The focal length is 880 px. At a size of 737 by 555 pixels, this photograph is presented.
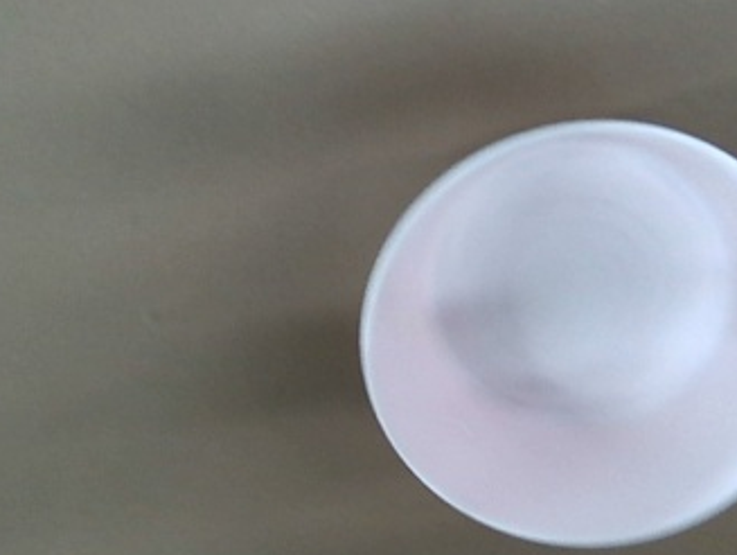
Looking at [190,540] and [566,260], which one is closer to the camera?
[566,260]

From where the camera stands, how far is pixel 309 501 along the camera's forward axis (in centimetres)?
30.5

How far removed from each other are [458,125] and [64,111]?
116 mm

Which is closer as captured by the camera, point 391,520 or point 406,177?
point 406,177

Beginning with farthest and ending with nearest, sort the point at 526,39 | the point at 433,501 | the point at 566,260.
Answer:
1. the point at 433,501
2. the point at 566,260
3. the point at 526,39

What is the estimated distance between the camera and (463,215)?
259 mm

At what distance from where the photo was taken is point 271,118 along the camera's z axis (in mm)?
258

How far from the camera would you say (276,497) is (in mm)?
305

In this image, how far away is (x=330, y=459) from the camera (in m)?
0.298

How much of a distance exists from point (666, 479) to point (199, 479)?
155 mm

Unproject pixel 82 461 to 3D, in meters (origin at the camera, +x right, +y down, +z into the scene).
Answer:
(-0.096, 0.062, 0.308)

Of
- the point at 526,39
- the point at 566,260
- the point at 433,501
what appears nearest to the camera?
the point at 526,39

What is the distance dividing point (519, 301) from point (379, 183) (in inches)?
2.23

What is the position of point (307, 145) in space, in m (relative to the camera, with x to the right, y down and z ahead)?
(-0.017, -0.039, 0.259)

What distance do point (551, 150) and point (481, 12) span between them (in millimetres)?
43

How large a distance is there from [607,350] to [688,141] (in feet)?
0.273

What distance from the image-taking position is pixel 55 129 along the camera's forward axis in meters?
0.266

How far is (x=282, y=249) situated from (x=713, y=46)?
0.140 m

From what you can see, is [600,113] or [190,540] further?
[190,540]

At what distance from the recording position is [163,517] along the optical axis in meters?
0.313

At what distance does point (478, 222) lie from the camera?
0.855 ft

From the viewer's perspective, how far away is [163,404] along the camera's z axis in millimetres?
296

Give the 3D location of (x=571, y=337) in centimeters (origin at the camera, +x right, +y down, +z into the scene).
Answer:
(6.5, 1.9, 27.2)
